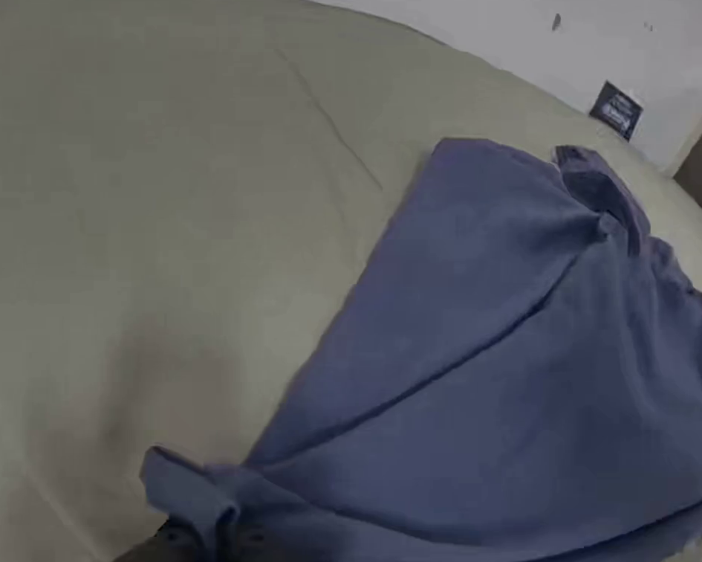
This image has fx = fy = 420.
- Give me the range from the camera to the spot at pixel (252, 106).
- about 29.9 cm
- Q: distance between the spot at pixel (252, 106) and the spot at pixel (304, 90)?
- about 7.6 cm
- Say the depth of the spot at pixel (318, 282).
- about 20.0 cm
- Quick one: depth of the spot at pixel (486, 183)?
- about 27.7 cm
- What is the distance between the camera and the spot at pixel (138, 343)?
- about 14.5 cm
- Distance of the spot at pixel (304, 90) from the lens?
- about 35.5 cm
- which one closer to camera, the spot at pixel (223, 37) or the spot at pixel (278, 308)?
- the spot at pixel (278, 308)
